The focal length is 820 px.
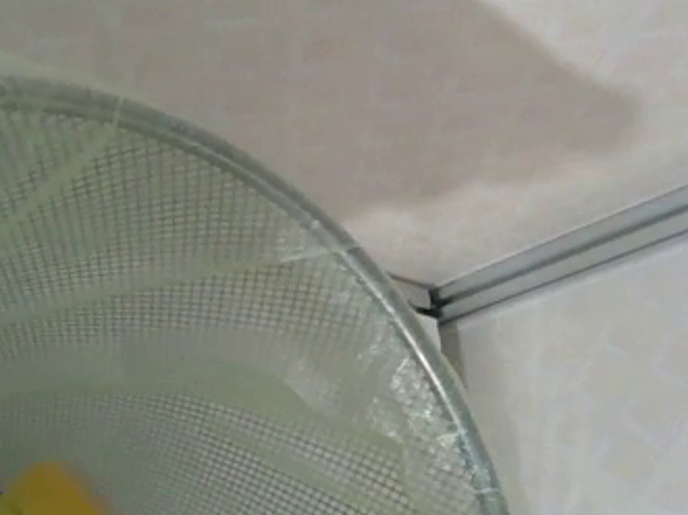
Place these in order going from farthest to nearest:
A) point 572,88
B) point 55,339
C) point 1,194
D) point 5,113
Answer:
1. point 572,88
2. point 55,339
3. point 1,194
4. point 5,113

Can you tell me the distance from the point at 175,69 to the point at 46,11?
0.08 metres

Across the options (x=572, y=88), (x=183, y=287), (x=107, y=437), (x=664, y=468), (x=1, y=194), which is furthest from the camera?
(x=664, y=468)

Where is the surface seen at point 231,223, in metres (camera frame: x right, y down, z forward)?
(-0.032, -0.010, 0.234)

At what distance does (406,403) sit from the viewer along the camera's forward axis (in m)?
0.25

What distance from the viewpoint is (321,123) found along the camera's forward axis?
51.5 centimetres

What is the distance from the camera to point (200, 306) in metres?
0.26

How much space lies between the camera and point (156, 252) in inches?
9.49

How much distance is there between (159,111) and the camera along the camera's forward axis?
0.20 metres

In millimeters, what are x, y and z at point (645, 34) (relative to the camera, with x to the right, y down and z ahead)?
(173, -129, 463)

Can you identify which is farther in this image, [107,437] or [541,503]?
[541,503]

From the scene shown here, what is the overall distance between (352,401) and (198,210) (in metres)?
0.08

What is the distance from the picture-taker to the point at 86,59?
1.403ft

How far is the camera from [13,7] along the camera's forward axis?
0.38 metres

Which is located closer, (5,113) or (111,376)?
(5,113)

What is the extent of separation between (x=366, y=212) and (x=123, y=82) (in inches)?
9.94

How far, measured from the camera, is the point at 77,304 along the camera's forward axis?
0.27 meters

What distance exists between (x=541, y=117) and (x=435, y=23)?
0.14 m

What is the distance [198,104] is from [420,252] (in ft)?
1.04

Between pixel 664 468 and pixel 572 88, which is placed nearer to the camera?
pixel 572 88

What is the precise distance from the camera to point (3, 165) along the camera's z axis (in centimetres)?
19.1

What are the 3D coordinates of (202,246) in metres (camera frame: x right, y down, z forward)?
(-0.042, -0.004, 0.239)

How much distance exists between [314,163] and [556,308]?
1.034ft
